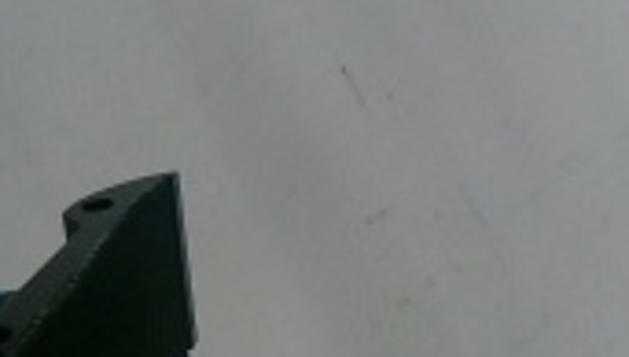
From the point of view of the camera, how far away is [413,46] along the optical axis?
0.800ft

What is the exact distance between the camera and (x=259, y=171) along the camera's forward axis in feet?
0.784

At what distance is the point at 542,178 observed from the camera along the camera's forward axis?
0.250m

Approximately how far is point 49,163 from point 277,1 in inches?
3.10

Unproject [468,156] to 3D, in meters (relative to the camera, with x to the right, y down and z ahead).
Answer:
(0.049, -0.007, 0.247)

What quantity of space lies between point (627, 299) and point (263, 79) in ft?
0.452

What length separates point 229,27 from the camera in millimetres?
237

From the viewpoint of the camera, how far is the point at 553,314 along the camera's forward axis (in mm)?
251

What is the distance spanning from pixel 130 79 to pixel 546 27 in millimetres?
128

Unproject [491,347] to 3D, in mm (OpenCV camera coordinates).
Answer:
(56, 53, 249)

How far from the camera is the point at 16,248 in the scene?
0.232m

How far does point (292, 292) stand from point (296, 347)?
0.016m

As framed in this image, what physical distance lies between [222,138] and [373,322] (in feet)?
0.234

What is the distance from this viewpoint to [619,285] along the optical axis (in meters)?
0.254

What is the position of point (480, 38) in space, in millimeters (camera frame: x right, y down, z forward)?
(52, -44, 247)

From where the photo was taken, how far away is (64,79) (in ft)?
0.763

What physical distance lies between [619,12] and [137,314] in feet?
0.700

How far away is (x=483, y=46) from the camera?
0.247m

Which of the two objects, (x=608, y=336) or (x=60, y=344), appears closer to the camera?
(x=60, y=344)
